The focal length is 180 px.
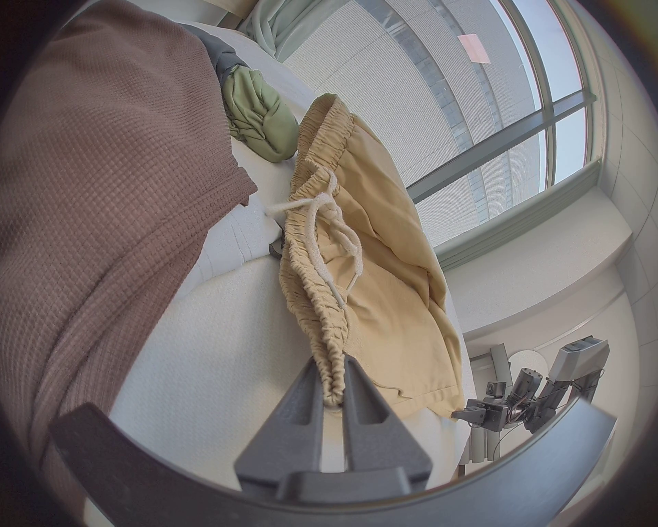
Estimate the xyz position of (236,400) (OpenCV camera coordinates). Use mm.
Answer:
(-42, 64, 64)

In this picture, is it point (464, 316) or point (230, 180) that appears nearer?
point (230, 180)

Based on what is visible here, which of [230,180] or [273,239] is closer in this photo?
[230,180]

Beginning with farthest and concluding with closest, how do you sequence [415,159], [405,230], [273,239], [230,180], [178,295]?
[415,159], [405,230], [273,239], [230,180], [178,295]

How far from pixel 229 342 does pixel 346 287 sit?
0.09m

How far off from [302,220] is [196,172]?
7.1cm

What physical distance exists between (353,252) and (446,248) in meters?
1.89

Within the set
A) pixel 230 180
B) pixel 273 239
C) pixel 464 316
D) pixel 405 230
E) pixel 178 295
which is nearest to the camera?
pixel 178 295

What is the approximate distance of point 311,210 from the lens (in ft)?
0.39

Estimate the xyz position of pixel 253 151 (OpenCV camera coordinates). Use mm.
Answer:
(-76, -115, 156)

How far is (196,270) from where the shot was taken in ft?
0.23

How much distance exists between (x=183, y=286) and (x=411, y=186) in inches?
60.90

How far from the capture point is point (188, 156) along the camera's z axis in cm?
6.2

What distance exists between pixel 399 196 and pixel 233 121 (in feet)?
0.58

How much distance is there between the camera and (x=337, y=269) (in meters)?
0.14

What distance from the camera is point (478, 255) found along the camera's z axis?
1638mm

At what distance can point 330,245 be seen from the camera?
0.456ft

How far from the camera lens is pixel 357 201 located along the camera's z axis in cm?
15.6

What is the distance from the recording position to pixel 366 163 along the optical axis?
144 millimetres

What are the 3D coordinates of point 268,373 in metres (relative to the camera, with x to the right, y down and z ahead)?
(-0.031, 0.058, 0.082)

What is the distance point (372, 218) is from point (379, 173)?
0.04m

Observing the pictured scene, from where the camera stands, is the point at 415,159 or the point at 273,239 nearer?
the point at 273,239

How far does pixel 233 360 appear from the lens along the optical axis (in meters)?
0.07
